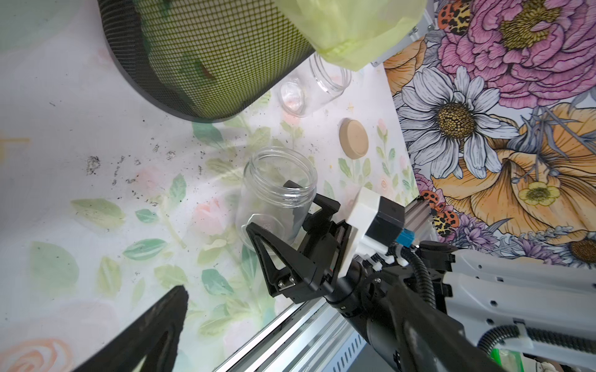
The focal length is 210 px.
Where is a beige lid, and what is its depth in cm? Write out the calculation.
Position in the image: (352, 133)
Endpoints: (347, 120), (360, 157)
Size in the image = √((360 - 347)² + (157 - 120)²) = 39 px
True size ≈ 8.3 cm
Depth = focal length · true size / size in the image = 210 · 8.3 / 39 = 44.7 cm
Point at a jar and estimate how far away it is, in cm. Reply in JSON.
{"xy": [288, 203], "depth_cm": 22.6}
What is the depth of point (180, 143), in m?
0.258
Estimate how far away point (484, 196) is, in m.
0.598
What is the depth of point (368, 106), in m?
0.563
